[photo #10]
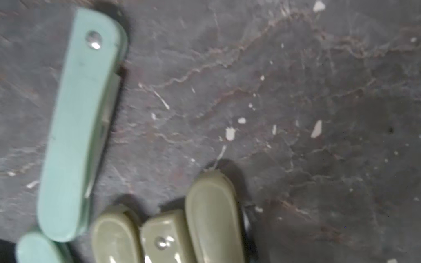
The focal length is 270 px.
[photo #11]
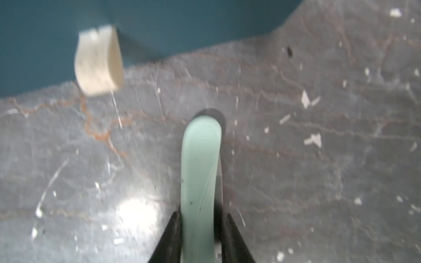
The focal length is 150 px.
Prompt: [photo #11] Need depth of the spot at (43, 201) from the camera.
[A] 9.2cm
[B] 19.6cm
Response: [A] 9.2cm

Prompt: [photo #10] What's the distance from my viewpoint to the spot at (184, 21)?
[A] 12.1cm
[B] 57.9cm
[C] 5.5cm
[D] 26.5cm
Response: [A] 12.1cm

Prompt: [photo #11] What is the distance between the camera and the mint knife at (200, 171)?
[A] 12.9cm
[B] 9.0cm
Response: [B] 9.0cm

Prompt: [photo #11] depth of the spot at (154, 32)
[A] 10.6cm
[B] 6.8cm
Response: [B] 6.8cm

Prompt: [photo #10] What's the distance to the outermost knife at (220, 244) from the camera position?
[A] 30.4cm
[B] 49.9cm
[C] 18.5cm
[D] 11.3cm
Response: [D] 11.3cm

